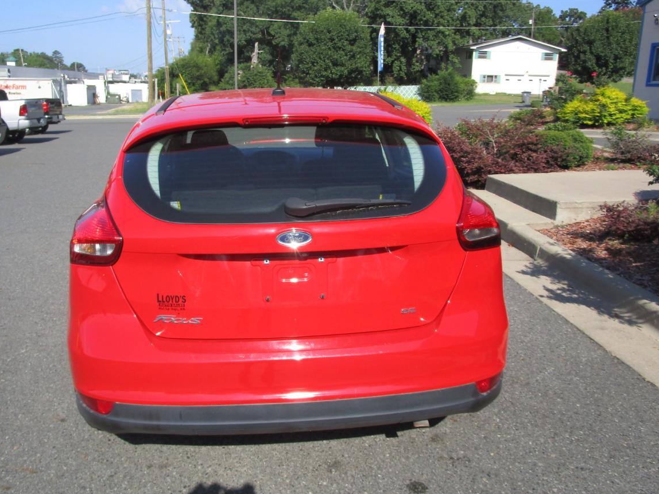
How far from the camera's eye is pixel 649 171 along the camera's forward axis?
5.79 metres

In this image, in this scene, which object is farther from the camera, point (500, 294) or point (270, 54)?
point (270, 54)

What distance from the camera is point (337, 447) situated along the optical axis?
10.0 feet

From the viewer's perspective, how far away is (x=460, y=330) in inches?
103

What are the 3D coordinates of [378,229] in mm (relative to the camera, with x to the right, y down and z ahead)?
(195, -73, 2475)

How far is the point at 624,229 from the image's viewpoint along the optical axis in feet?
19.3

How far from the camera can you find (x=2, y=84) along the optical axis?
5804 cm

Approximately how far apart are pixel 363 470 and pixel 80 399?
1317 millimetres

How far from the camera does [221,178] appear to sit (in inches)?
102

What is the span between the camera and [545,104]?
27.6 meters

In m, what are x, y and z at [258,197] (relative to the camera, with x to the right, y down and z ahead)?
(-0.30, -0.21, 2.51)

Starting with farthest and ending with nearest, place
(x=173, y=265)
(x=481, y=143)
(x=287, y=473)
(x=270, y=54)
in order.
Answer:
1. (x=270, y=54)
2. (x=481, y=143)
3. (x=287, y=473)
4. (x=173, y=265)

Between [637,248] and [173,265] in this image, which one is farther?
[637,248]

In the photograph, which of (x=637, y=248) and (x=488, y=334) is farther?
(x=637, y=248)

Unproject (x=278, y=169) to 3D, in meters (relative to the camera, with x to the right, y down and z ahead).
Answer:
(-0.22, -0.34, 2.62)

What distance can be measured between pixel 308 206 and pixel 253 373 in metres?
0.70

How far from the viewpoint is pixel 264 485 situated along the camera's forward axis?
9.07 feet

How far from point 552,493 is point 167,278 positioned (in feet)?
6.22

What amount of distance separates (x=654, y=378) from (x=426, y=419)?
70.8 inches

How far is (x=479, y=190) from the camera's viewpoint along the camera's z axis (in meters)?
8.77

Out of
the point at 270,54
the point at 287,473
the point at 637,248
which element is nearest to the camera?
the point at 287,473

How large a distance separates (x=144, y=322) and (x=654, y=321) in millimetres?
3555

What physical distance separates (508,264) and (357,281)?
12.2 ft
